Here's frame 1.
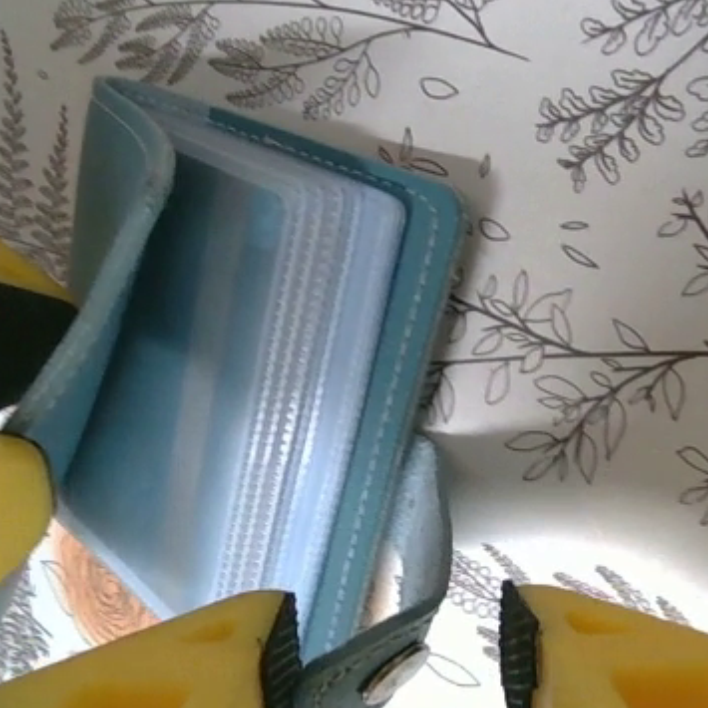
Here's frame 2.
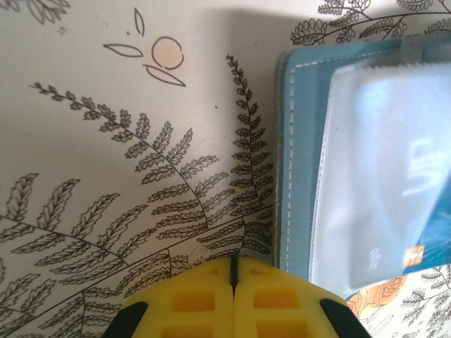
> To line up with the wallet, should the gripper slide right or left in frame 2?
right
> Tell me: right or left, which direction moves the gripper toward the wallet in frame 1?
left
